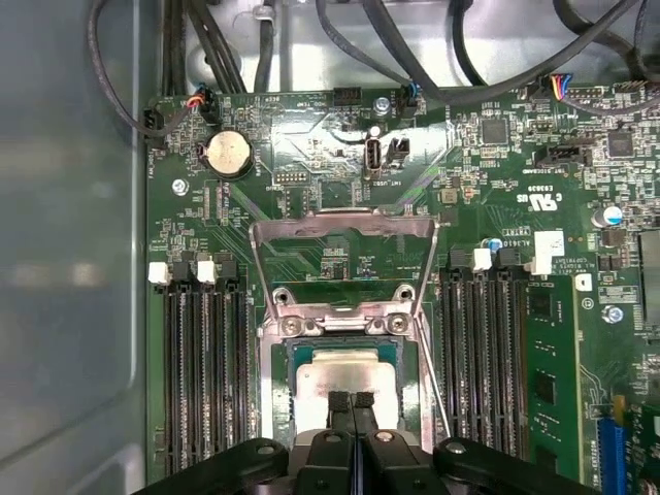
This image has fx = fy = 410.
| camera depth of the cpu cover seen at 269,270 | 18.5 cm |
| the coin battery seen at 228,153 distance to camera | 18.4 cm |
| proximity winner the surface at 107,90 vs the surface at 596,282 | The surface at 107,90 |
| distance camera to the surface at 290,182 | 18.8 cm |
